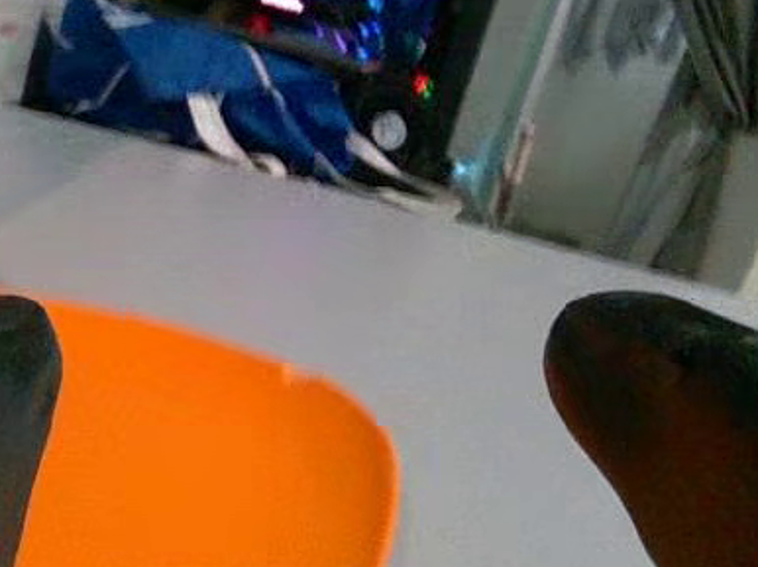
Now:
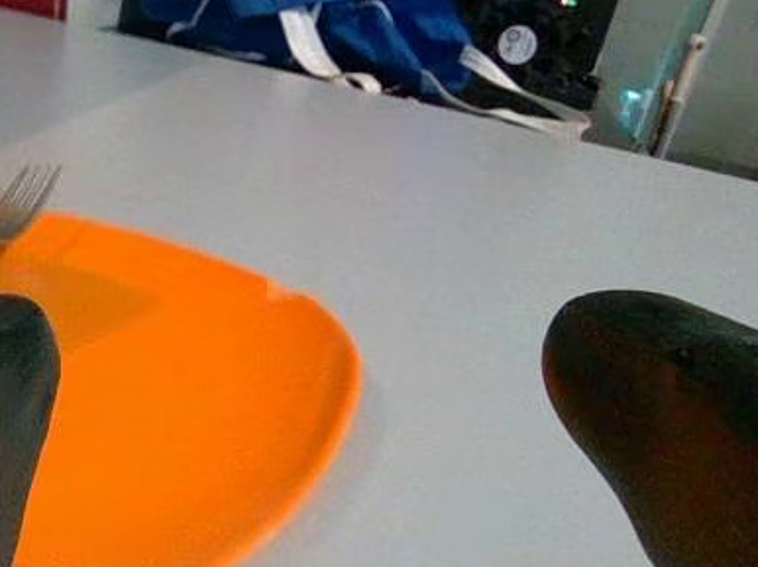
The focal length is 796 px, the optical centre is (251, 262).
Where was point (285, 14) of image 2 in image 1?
[192, 99]
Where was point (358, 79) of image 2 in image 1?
[263, 162]
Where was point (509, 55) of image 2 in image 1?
[383, 140]
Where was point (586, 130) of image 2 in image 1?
[460, 212]
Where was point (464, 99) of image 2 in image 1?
[353, 180]
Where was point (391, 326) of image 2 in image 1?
[380, 398]
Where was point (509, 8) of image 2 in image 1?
[378, 97]
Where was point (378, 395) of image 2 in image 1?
[394, 459]
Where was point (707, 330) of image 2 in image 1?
on the gripper
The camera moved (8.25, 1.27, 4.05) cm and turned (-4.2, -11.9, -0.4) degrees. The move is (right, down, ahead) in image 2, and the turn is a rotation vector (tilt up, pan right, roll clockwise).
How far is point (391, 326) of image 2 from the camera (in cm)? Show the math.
Same point in image 1: (380, 398)
Lens distortion: small
Corrected for the turn = (380, 398) rotated by (4.2, 11.9, 0.4) degrees = (555, 346)
Disparity in x = 555 - 391 = 164 px
Pixels from centre = 555 - 251 = 304 px
Depth = (focal length · move right - pixels from centre · move ahead) / disparity = (796 · 8.25 - 304 · 4.05) / 164 = (6567 - 1231.2) / 164 = 5335.8 / 164 = 32.5 cm
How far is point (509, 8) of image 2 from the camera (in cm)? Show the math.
Same point in image 1: (378, 97)
Lens distortion: small
Corrected for the turn = (378, 97) rotated by (4.2, 11.9, 0.4) degrees = (562, 25)
Disparity in x = 562 - 509 = 53 px
Pixels from centre = 562 - 251 = 311 px
Depth = (focal length · move right - pixels from centre · move ahead) / disparity = (796 · 8.25 - 311 · 4.05) / 53 = (6567 - 1259.55) / 53 = 5307.45 / 53 = 100.1 cm
